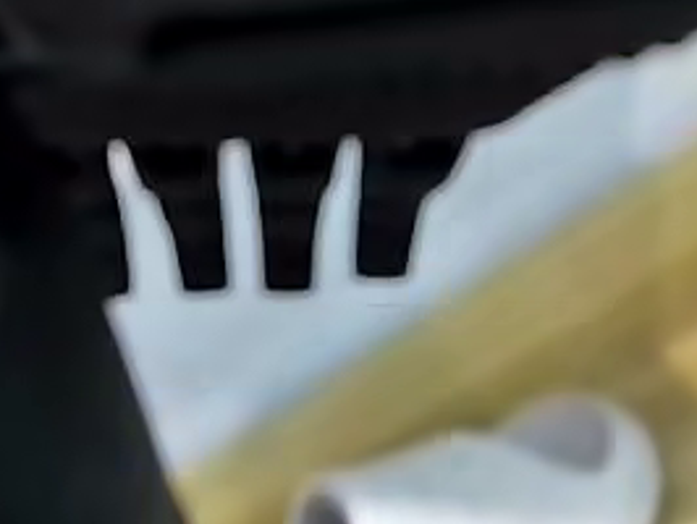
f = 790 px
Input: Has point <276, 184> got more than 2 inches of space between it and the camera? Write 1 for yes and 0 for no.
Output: 1
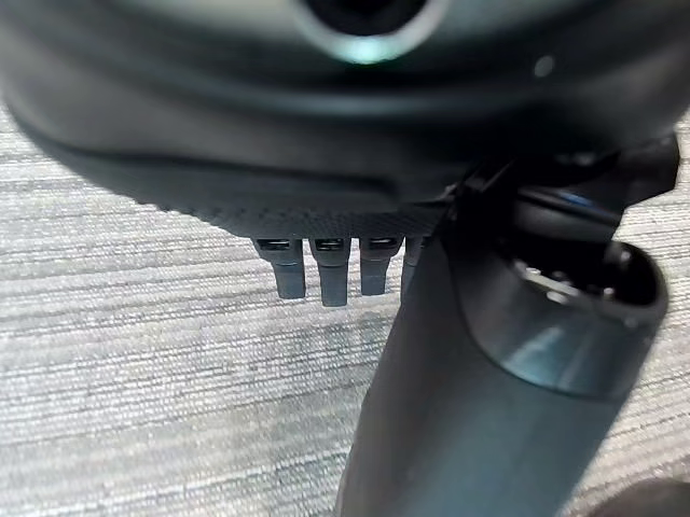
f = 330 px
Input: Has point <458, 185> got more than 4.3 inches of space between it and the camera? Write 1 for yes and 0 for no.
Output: 0
